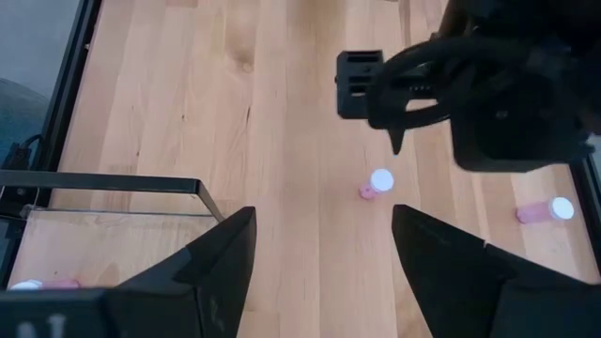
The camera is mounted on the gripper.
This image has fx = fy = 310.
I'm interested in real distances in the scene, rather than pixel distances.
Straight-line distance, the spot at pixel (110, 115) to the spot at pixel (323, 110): 11.5 inches.
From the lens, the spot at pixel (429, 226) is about 3.4 inches away.
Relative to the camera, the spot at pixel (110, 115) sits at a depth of 16.1 inches.
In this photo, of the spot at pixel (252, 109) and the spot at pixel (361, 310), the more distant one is the spot at pixel (252, 109).
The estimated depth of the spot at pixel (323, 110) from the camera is 17.3 inches.
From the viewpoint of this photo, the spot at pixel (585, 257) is 16.2 inches away.
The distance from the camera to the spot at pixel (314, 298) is 14.4 inches.
